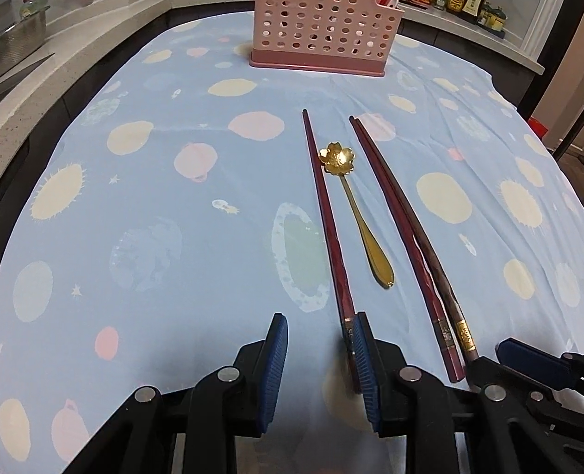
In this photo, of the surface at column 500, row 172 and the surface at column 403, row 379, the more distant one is the surface at column 500, row 172.
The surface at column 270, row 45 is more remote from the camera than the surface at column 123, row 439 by 10 in.
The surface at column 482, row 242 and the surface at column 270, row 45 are 13 in apart.
